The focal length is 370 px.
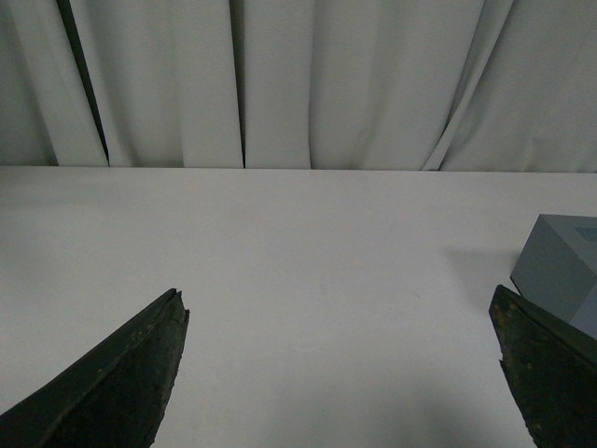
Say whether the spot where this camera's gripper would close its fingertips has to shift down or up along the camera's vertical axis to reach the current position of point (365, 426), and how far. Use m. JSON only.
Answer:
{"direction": "down", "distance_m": 0.125}

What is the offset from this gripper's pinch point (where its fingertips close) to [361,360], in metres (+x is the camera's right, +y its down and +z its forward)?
(0.046, 0.092, 0.220)

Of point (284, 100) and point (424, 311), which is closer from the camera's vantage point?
point (424, 311)

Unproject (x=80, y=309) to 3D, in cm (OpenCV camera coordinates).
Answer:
(-21.0, 7.7, 35.6)

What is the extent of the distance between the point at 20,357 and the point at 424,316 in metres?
0.362

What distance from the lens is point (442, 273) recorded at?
1.378 ft

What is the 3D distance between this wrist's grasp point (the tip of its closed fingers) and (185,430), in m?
0.221

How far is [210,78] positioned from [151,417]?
0.487 meters

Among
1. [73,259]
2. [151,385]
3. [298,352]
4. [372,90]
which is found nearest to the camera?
[151,385]

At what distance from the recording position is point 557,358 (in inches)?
2.95

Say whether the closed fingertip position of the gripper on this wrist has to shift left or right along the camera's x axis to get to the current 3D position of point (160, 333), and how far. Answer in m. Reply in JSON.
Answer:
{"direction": "left", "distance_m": 0.040}

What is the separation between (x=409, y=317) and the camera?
1.194 ft

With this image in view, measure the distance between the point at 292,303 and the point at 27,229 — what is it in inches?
13.68

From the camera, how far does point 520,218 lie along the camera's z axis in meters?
0.524

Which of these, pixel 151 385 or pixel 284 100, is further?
pixel 284 100

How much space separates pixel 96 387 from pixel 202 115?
0.519 meters

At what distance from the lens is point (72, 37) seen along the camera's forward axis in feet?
1.539

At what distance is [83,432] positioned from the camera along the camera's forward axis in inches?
2.41

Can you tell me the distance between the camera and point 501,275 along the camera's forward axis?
42.1cm

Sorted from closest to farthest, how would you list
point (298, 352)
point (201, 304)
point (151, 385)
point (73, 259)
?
point (151, 385) → point (298, 352) → point (201, 304) → point (73, 259)

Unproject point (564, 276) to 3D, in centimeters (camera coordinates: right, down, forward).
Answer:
(24.0, 4.3, 33.2)

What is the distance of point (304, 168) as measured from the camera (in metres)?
0.613

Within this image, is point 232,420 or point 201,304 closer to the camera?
point 232,420

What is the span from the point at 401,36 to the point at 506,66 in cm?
15.9

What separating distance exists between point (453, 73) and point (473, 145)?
0.141 metres

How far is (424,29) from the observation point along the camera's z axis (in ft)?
1.551

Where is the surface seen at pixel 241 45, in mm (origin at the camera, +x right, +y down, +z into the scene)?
(-74, -240, 483)
